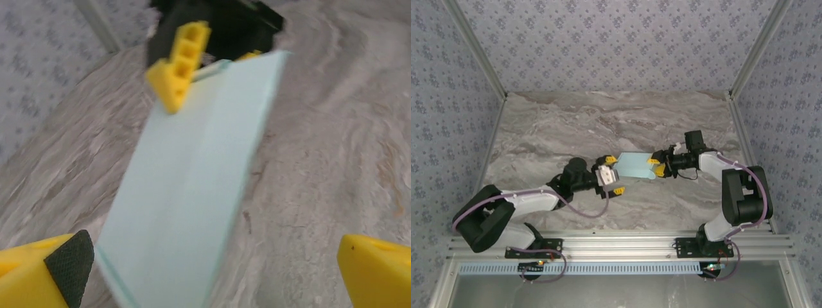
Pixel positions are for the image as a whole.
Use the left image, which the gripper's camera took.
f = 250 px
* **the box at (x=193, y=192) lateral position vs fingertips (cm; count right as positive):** -1.0
